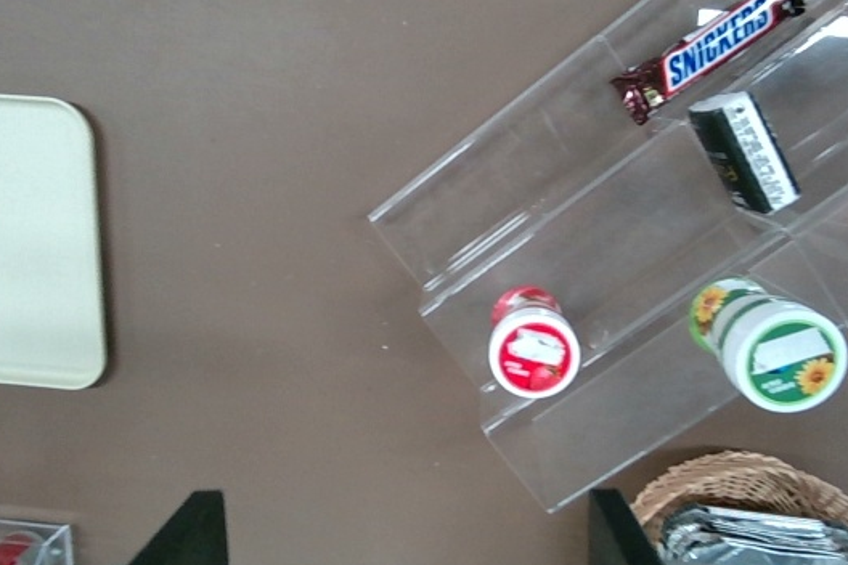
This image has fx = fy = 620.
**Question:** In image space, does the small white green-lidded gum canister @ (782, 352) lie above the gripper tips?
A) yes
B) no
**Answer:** A)

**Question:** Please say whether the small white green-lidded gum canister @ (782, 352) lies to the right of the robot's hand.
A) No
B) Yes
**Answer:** B)

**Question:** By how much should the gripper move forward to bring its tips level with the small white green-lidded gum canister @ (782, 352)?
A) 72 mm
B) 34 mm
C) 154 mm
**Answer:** C)

